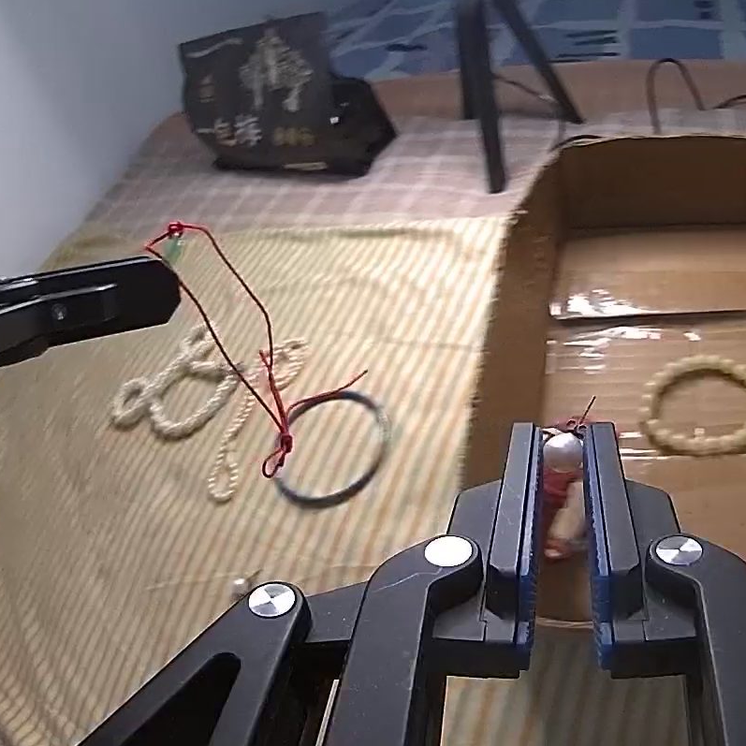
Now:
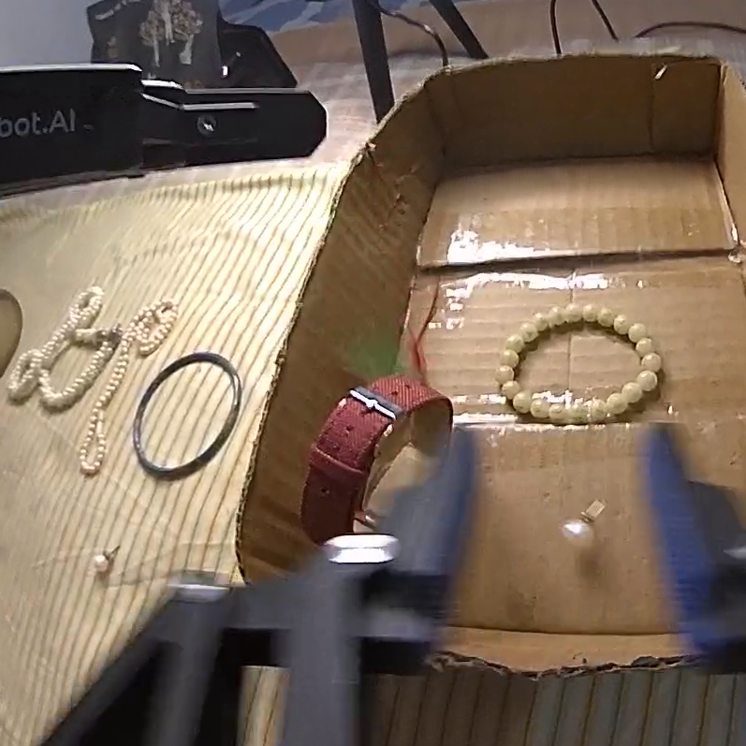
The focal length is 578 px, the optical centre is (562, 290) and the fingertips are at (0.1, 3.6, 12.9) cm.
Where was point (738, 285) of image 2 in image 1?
out of view
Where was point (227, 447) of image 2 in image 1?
[378, 479]
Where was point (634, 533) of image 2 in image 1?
out of view
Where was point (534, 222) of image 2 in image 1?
[657, 282]
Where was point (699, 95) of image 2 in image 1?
out of view
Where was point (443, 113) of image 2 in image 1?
[570, 183]
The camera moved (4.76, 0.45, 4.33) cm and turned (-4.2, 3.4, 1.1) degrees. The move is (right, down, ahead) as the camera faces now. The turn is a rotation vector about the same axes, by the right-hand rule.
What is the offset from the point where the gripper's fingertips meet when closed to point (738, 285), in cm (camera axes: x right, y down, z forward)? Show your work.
In image 1: out of view, so can't triangulate
Depth by eye ≈ 25.0 cm
Right of the camera ≈ 7.9 cm
Down from the camera ≈ -0.2 cm
Offset = (right, down, depth) - fingertips = (7.9, -0.2, 25.0) - (0.1, 3.6, 12.9) = (7.8, -3.8, 12.1) cm
Is that point where the fingertips would close? no
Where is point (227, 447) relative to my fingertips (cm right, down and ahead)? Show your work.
In image 1: (378, 479)
Lens distortion: too large to triangulate
Depth by eye ≈ 22.6 cm
Right of the camera ≈ -15.4 cm
Down from the camera ≈ 7.2 cm
Offset = (right, down, depth) - fingertips = (-15.4, 7.2, 22.6) - (0.1, 3.6, 12.9) = (-15.5, 3.6, 9.7) cm
Is that point where the fingertips would close? no
